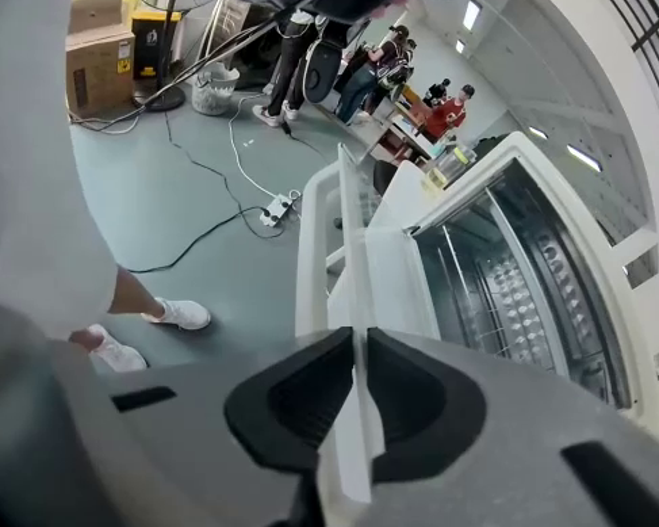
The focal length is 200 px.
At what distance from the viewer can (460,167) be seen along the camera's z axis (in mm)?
451

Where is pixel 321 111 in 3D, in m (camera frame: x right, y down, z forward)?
(-0.147, -1.796, 2.041)

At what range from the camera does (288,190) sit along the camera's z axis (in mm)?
1262

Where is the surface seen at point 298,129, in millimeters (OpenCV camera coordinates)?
(-323, -1224, 1646)

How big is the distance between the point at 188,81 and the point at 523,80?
5.711 metres

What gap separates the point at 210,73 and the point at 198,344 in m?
1.821

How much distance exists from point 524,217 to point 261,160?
4.702 ft

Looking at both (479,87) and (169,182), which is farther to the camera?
(479,87)

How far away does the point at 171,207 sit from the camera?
2.875ft

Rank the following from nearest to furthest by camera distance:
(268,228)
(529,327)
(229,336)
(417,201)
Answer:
(529,327) → (417,201) → (229,336) → (268,228)

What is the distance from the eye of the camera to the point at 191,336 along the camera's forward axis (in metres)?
0.750

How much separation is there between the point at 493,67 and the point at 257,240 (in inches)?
248.22

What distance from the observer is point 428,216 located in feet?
1.022

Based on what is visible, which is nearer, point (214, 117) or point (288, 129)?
point (214, 117)

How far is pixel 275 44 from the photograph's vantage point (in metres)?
1.246

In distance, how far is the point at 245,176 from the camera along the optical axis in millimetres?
1149

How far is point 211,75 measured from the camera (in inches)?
42.98
